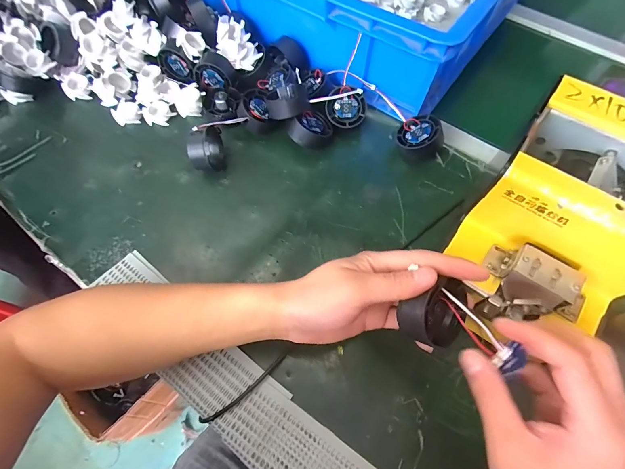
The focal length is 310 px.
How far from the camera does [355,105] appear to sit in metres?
0.407

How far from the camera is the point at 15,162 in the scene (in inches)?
15.34

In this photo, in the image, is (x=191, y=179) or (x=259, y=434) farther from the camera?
(x=191, y=179)

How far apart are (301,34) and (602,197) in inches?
15.68

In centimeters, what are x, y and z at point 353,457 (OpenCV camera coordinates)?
(3.4, 18.7, 26.3)

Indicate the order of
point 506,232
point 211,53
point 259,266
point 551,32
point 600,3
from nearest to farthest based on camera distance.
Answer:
point 506,232, point 259,266, point 211,53, point 551,32, point 600,3

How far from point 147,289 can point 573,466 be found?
11.96 inches

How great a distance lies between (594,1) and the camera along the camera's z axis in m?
0.802

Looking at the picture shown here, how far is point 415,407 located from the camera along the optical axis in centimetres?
28.1

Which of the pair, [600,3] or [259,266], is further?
[600,3]

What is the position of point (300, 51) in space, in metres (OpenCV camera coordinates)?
(-0.017, -0.257, 0.441)

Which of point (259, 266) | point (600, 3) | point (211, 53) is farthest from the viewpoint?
point (600, 3)

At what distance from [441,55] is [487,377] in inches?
12.43

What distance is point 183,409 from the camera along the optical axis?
91.5 centimetres

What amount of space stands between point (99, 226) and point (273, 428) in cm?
27.9

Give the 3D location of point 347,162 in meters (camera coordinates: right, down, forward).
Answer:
(0.045, -0.094, 0.406)

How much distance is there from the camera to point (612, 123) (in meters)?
0.239

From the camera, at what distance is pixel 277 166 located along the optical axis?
399 millimetres

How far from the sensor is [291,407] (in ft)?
0.904

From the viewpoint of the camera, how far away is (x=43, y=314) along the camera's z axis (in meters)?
0.244

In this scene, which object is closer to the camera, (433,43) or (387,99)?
(433,43)

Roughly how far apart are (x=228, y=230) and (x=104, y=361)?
166 mm

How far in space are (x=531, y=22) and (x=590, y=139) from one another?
46.2cm
